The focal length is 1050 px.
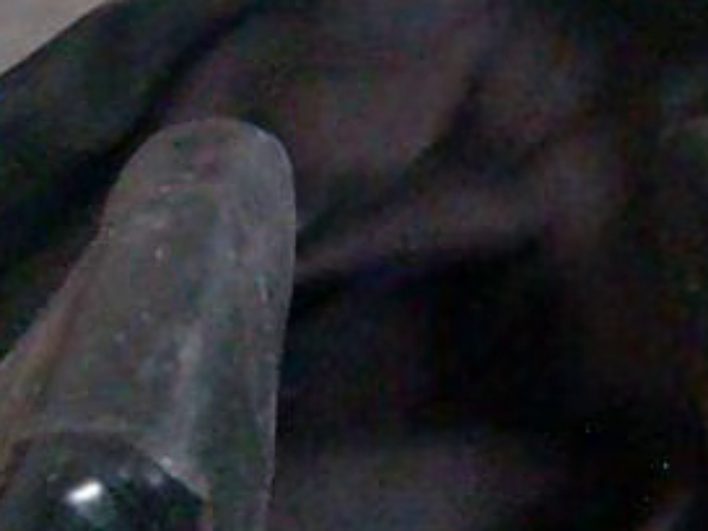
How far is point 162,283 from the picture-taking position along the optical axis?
0.227 ft

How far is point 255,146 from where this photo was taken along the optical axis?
0.089 metres

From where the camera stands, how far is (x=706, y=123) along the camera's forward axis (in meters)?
0.092

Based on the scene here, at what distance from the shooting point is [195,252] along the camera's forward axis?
7.2 centimetres

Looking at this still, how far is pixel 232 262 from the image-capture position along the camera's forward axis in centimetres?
7.3

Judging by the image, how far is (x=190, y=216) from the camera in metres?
0.076

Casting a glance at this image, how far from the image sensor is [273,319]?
7.7 cm
